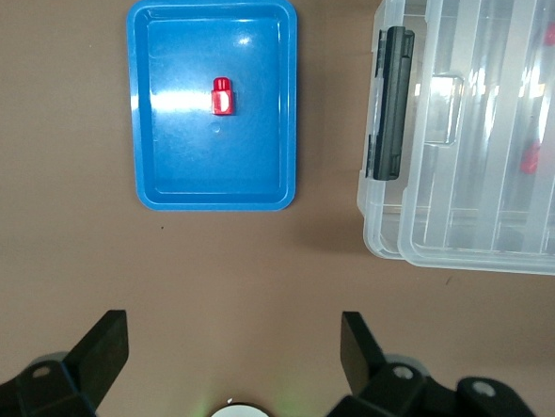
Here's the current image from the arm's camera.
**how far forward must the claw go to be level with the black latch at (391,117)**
284 millimetres.

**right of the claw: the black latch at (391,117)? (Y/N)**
Y.

